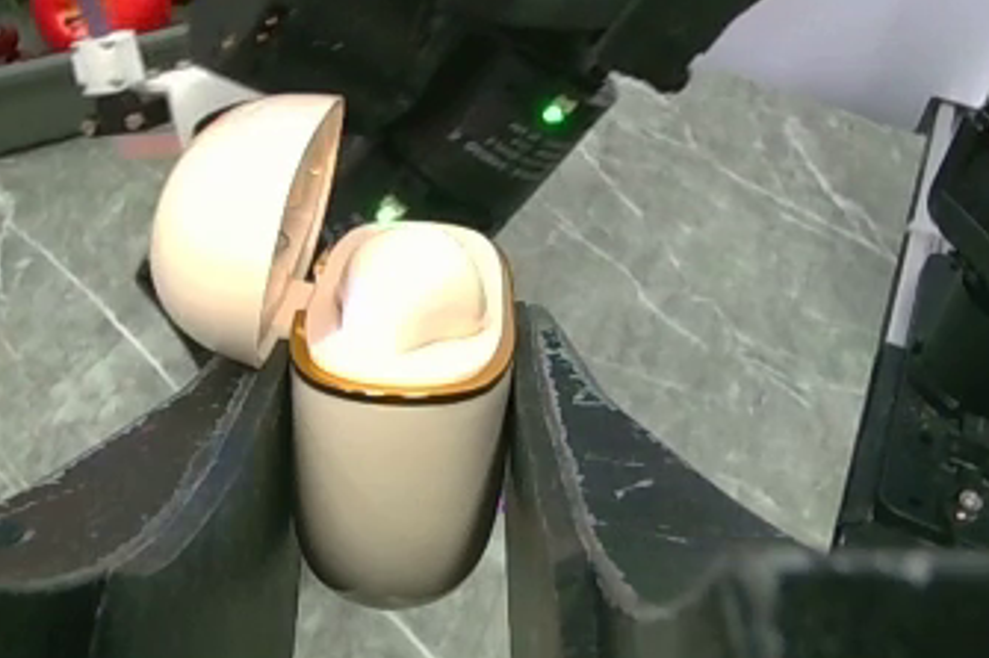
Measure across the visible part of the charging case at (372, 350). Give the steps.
Physical span ~ 5.2 cm
Opposite edges: (237, 110), (483, 547)
Span in the image = sqrt((483 - 237)**2 + (547 - 110)**2) = 501 px
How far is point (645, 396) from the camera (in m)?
0.533
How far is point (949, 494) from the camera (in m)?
0.496
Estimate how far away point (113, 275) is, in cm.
55.5
